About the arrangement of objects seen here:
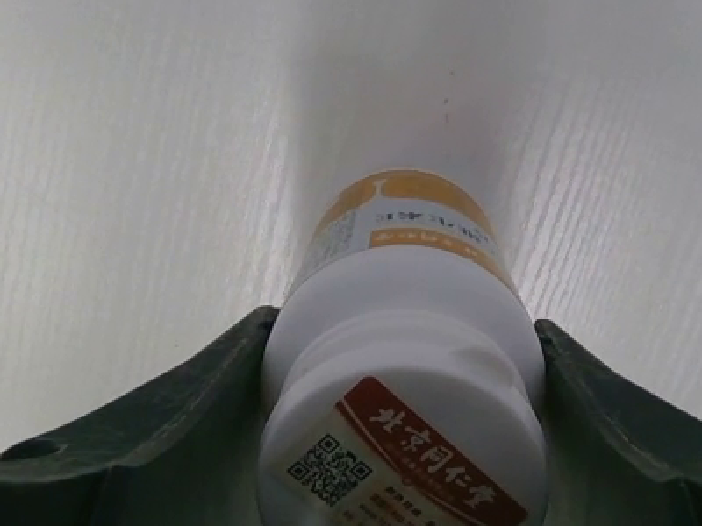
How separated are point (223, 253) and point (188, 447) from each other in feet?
0.368

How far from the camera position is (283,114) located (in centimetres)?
18.3

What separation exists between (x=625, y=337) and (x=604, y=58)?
80 millimetres

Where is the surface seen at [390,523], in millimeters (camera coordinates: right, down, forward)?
(6, 37, 98)

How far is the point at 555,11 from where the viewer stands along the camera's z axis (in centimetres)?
16.8

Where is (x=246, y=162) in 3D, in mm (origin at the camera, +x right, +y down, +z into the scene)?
(-28, -27, 188)

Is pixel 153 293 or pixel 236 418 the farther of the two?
pixel 153 293

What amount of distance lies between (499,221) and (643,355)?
6.0 cm

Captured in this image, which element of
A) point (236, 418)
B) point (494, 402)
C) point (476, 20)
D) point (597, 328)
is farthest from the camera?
point (597, 328)

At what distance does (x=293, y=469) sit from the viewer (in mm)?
96

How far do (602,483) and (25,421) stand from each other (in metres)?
0.192

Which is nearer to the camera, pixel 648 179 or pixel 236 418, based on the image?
pixel 236 418

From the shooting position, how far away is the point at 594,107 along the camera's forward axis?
17.5 cm

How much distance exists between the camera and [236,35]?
178 mm

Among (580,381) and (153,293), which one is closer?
(580,381)

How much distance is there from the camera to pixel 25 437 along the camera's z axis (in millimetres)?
224

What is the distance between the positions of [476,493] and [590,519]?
1.6 cm

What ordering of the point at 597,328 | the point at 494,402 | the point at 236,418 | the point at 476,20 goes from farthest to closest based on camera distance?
the point at 597,328 > the point at 476,20 > the point at 236,418 > the point at 494,402

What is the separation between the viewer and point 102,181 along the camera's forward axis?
194 millimetres

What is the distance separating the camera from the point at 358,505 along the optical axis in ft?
0.319

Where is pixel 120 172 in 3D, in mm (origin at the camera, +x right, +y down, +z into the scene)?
(-62, -25, 193)

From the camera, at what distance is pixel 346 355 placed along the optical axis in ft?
0.307

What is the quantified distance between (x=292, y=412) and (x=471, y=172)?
0.353ft
